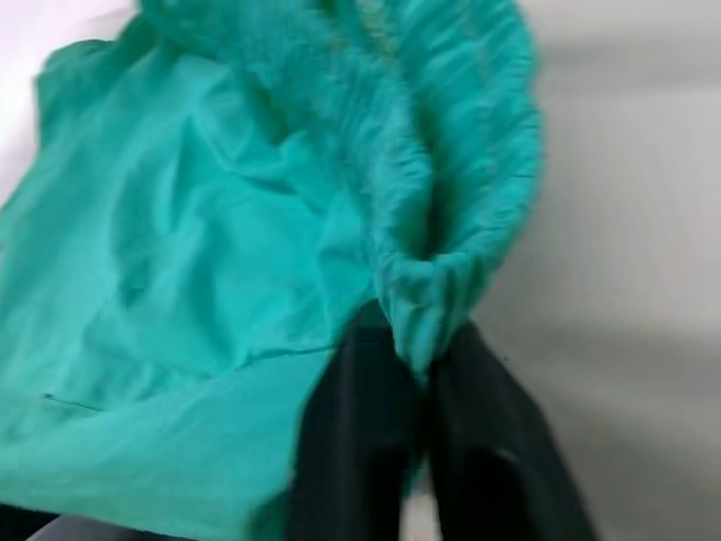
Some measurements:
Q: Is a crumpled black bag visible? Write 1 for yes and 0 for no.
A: 0
Q: What depth would a depth sensor at the camera report for the shorts at (429,294) (cm)? Round it. Tell me briefly.
A: Looks like 7 cm.
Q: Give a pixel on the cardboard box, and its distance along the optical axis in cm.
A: I can't see the cardboard box here.
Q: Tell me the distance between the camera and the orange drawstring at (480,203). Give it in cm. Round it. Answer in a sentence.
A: I can't find the orange drawstring in this picture.
Q: does the spot at (288,160) exceed 30 cm in distance from the camera
Write 1 for yes and 0 for no.
A: 0
